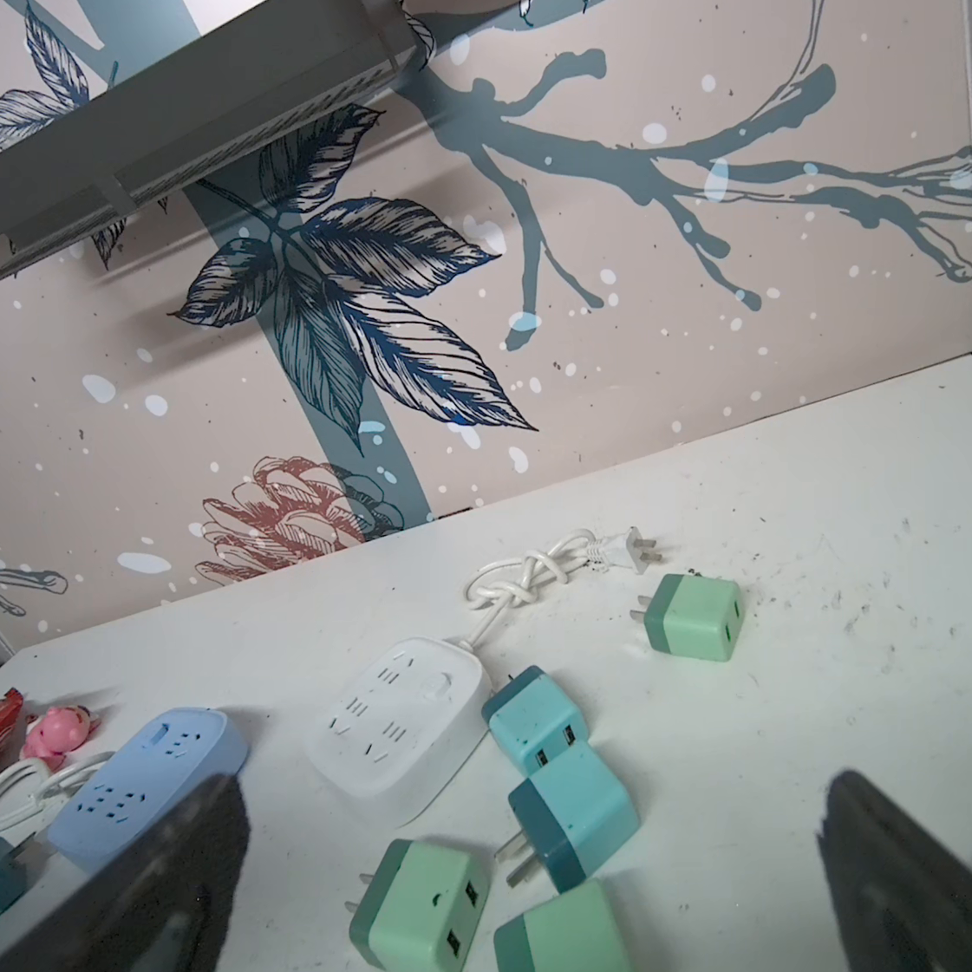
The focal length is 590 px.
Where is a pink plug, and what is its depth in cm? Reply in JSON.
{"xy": [65, 726], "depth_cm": 48.2}
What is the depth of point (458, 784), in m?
0.319
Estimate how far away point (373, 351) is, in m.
0.590
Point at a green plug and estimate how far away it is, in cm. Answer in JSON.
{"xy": [695, 617], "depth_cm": 32.2}
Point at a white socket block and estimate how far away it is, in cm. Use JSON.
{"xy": [401, 729], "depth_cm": 32.6}
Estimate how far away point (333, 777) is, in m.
0.317
